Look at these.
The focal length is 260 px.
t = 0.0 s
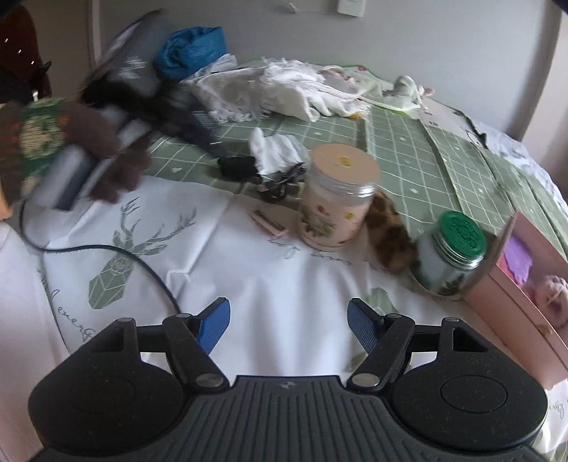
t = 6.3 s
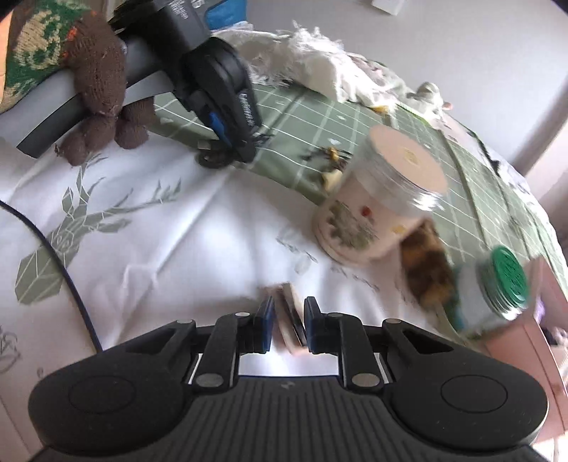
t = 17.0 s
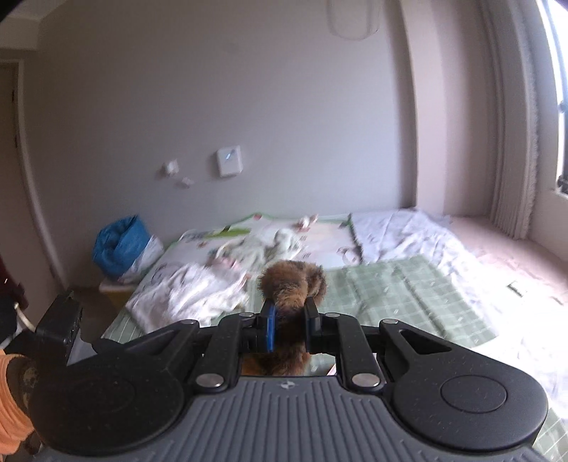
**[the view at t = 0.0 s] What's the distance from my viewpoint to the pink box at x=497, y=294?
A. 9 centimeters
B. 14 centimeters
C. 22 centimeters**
C. 22 centimeters

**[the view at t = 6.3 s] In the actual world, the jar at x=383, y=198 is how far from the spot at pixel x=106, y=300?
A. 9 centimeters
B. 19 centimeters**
B. 19 centimeters

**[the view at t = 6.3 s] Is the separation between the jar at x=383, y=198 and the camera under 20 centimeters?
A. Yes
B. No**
A. Yes

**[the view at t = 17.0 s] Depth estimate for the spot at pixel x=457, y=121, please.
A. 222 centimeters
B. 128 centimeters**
B. 128 centimeters

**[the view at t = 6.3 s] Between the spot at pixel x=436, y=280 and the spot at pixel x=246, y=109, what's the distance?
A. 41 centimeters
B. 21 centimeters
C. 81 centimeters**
B. 21 centimeters

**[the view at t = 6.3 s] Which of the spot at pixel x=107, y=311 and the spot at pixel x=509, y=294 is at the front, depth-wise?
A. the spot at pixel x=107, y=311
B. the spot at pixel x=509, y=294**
A. the spot at pixel x=107, y=311

